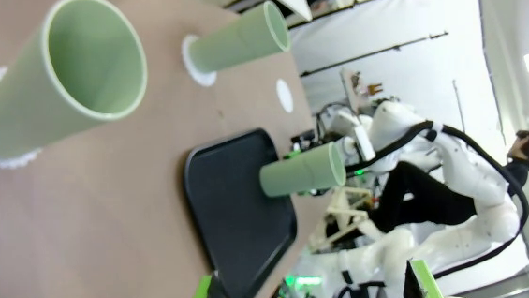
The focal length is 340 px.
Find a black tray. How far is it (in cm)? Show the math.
Location: (246, 229)
Edges: (220, 141), (263, 280)
Size in the image = √((263 - 220)² + (280 - 141)²) = 145 px
Actual size ≈ 26.3 cm
Depth = focal length · actual size / size in the image = 340 · 26.3 / 145 = 61.7 cm
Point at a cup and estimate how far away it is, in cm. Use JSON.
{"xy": [76, 79], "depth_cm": 23.5}
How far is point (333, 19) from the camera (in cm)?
265.4
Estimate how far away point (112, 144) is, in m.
0.370
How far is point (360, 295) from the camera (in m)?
2.560
